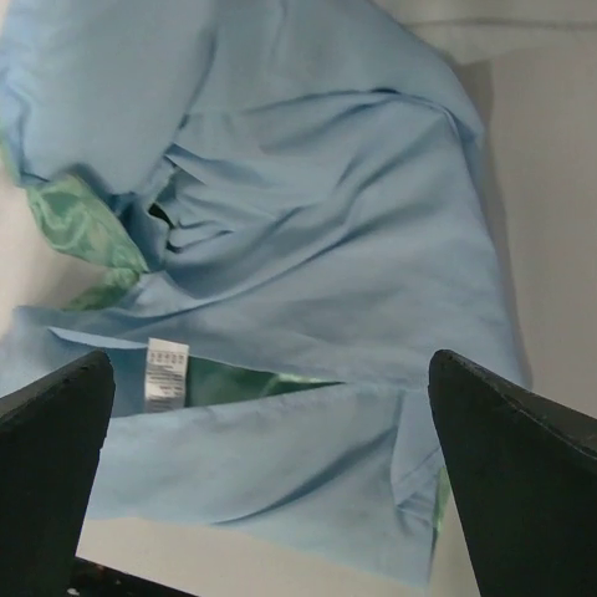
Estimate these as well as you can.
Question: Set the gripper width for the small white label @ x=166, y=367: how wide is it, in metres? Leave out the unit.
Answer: 0.030

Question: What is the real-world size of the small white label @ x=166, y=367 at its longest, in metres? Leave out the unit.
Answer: 0.051

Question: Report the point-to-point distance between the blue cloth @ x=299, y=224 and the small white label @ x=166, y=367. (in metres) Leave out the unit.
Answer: 0.149

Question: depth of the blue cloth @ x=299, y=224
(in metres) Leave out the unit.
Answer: 0.417

